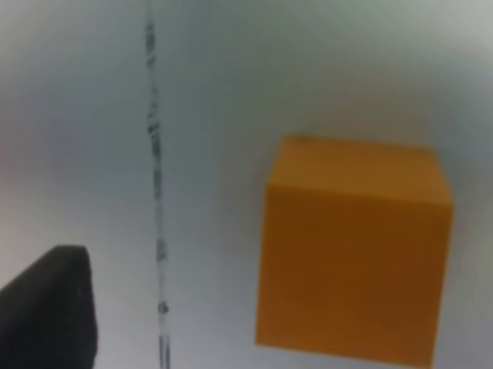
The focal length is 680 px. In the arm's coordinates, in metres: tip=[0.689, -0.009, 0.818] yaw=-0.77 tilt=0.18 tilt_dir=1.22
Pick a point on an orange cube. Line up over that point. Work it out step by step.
Orange cube: pixel (356, 251)
Spot straight below the gripper: (311, 223)
Gap right in the picture: about 0.010 m
Gap up in the picture: about -0.006 m
Picture right, in the arm's axes = (cos(yaw), sin(yaw)) = (cos(-0.77), sin(-0.77)) = (0.718, -0.696)
Picture up, in the arm's axes = (-sin(yaw), cos(yaw)) = (0.696, 0.718)
Move = gap right * picture right + gap up * picture up = 0.010 * (0.718, -0.696) + (-0.006) * (0.696, 0.718) = (0.003, -0.011) m
Target = tip + move = (0.689, -0.009) + (0.003, -0.011) = (0.692, -0.020) m
Length of the move = sqrt(0.003^2 + (-0.011)^2) = 0.011 m
Already lined up (within 0.02 m)? 0.011 < 0.02, so yes
